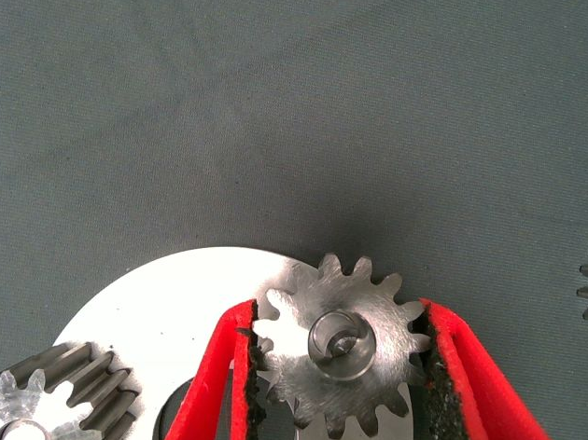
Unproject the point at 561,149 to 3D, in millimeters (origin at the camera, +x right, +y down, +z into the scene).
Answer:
(114, -30, 153)

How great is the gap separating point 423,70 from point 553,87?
58mm

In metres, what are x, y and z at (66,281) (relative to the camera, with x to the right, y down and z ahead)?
(-0.085, 0.023, 0.137)

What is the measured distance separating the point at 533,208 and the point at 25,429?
19.4cm

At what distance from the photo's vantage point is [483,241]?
0.488 ft

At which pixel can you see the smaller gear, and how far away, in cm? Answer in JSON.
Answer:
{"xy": [341, 345], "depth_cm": 8.2}

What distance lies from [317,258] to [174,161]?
67 mm

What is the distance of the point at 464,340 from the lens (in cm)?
7.9

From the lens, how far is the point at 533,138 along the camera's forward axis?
152mm

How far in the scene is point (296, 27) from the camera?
0.147m

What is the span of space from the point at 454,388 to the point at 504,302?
0.319 feet

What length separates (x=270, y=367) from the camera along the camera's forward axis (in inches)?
3.22

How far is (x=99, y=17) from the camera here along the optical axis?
0.467 feet

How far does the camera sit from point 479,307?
0.148 meters

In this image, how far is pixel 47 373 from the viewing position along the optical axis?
104 millimetres

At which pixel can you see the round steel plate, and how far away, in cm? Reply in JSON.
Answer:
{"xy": [172, 298], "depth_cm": 13.2}
